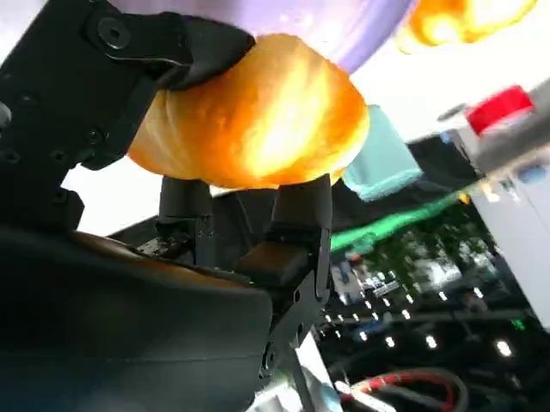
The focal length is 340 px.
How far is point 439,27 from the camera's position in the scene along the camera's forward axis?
0.237m

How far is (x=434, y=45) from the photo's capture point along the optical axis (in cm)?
25.5

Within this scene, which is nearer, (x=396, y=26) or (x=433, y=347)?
(x=396, y=26)

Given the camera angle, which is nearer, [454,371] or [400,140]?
[400,140]

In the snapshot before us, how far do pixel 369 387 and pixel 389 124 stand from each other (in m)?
4.776

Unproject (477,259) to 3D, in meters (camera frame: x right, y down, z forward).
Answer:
(2.237, 0.561, 3.702)

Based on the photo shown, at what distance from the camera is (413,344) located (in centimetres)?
430.6

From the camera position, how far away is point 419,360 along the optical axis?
4.244 meters

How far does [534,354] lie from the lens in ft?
11.501

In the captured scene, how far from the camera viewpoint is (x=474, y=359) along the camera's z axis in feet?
12.811

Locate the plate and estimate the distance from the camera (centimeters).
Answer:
[335, 21], 21.9 centimeters

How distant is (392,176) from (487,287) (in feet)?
14.317

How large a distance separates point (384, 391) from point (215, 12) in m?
4.978

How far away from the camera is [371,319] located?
4.554 m

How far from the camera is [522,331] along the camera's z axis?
145.79 inches

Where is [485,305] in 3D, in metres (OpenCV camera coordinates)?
(2.485, 1.141, 3.954)

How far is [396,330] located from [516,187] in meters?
3.019
